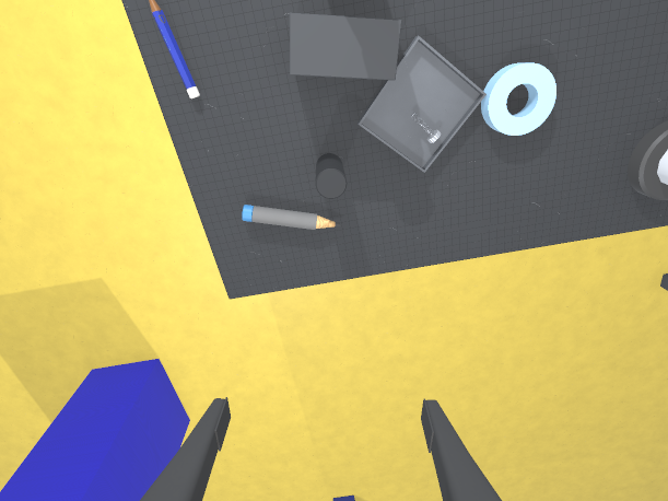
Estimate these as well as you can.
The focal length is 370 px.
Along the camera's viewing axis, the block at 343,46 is 302 mm out.
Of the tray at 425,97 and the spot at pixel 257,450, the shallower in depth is the tray at 425,97.
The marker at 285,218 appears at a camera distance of 421 mm.
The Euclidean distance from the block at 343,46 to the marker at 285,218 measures 187 mm.
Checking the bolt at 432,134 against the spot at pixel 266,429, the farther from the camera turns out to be the spot at pixel 266,429.
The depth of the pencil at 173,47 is 348 mm.
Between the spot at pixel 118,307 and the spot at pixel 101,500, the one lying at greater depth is the spot at pixel 118,307.
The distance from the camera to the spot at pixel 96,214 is 1263 mm.
